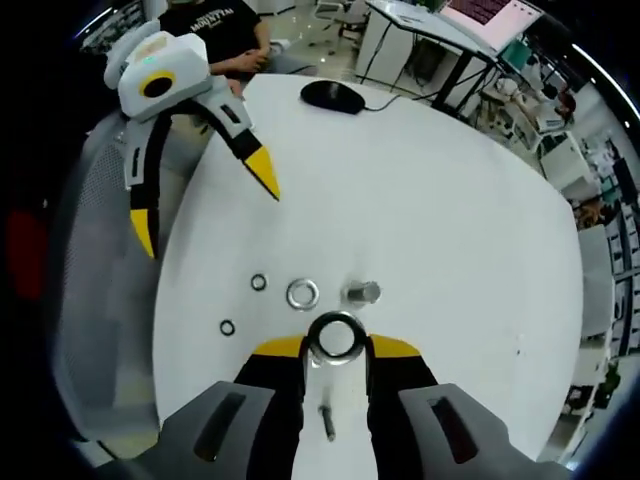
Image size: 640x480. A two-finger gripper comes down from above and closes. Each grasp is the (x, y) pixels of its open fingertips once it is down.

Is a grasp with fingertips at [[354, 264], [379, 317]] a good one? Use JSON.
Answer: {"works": true}

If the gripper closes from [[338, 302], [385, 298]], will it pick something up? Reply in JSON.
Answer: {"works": true}

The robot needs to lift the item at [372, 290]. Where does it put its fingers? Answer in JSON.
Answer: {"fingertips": [[357, 274], [363, 313]]}

